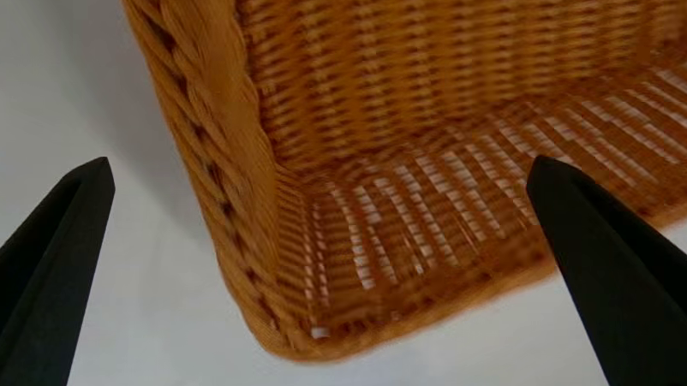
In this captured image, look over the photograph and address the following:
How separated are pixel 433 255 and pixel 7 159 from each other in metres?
0.18

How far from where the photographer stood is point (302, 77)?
226mm

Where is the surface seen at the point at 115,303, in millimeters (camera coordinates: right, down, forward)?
(-114, 55, 266)

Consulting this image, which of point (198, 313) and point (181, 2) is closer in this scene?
point (181, 2)

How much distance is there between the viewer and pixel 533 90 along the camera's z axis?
0.898 ft

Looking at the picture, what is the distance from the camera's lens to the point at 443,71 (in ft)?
0.82

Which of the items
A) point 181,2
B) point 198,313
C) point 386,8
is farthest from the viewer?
point 198,313

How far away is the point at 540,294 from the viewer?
390 mm

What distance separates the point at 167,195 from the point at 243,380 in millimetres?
138

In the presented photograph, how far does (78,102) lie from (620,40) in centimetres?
24.9

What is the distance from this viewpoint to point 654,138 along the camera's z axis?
0.844 ft

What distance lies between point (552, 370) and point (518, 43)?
287 millimetres

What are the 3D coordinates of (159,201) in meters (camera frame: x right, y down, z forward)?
(-0.085, 0.004, 0.249)

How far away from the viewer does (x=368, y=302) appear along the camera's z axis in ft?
0.70

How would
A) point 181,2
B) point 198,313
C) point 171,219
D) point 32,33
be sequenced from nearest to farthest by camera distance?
point 181,2
point 32,33
point 171,219
point 198,313

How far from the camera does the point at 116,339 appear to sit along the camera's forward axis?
0.906ft

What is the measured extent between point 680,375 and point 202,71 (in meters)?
0.12

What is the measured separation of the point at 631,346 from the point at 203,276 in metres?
0.22

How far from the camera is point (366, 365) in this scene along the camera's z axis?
0.36 meters

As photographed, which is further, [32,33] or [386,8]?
[386,8]

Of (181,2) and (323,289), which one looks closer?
(181,2)

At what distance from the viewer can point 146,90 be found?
0.22 meters

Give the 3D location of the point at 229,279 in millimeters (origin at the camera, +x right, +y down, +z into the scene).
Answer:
(-37, 28, 175)
